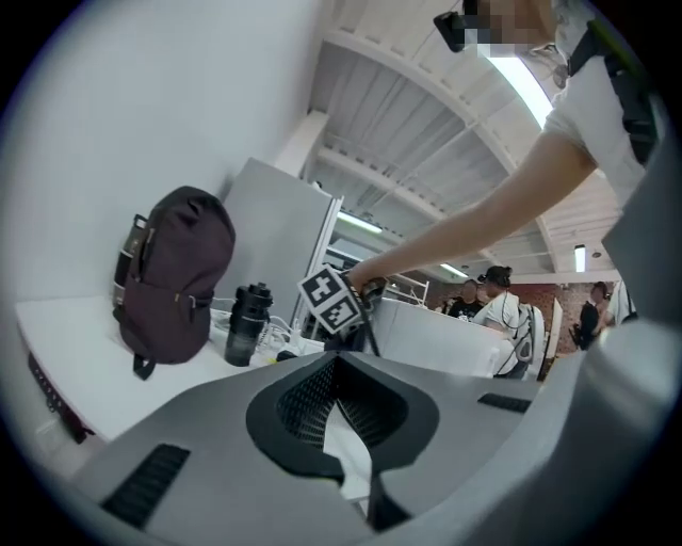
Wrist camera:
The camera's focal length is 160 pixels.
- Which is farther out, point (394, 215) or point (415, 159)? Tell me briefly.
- Point (394, 215), I'd say.
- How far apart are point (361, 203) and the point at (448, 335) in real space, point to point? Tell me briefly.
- Somewhere around 3.31 meters.
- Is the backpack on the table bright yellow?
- No, the backpack on the table is a dark purplish colour.
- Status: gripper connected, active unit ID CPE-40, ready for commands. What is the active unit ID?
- The active unit ID is CPE-40.
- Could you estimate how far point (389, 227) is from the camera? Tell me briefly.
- Maybe 3.83 meters.
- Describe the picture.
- A fisheye view over a grey gripper shows a dark backpack and a black bottle on a white table, an arm reaching in from the right beside a black-and-white marker cube, and several people in the background of a bright room.
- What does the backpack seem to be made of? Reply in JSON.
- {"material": "fabric"}
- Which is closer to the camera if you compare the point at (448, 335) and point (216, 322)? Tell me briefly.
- Going with the point at (448, 335).
